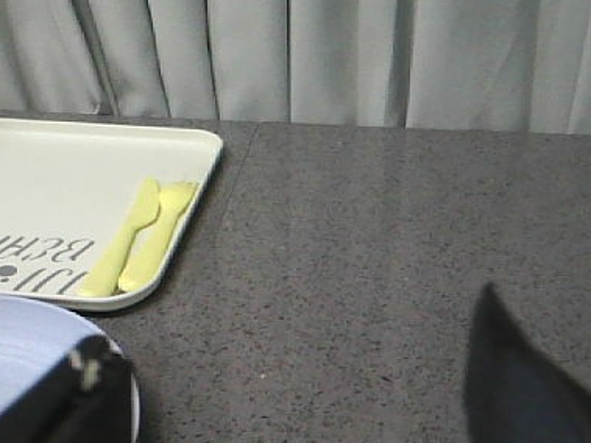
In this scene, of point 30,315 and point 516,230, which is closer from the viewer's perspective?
point 30,315

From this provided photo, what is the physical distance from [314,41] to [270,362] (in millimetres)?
360

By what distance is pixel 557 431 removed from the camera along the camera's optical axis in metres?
0.085

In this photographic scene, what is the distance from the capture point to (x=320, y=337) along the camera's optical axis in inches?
18.05

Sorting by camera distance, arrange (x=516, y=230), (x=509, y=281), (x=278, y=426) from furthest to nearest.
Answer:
(x=516, y=230)
(x=509, y=281)
(x=278, y=426)

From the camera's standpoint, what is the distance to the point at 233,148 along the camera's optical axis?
0.690 meters

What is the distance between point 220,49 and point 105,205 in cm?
21.2

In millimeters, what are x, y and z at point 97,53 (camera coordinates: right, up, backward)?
(-192, 162, -732)

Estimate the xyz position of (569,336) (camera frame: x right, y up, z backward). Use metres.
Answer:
(0.161, -0.067, -0.462)

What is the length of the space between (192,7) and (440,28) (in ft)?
0.748

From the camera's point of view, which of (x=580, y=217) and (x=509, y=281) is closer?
(x=509, y=281)

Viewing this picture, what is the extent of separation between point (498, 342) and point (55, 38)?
2.297 feet

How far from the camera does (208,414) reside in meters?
0.404

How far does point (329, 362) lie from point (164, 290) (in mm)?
124

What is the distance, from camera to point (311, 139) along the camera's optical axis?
70.9 centimetres

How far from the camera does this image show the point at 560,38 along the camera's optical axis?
67.9cm

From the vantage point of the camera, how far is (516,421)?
0.319ft

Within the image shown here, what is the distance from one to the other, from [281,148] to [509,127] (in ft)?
0.716

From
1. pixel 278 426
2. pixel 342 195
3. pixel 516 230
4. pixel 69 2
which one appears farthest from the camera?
pixel 69 2

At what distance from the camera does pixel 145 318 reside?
0.471m

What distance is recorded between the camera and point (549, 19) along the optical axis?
0.674 meters

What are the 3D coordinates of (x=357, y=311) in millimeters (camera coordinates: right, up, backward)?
(38, -55, -480)

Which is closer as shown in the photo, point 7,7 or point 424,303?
point 424,303
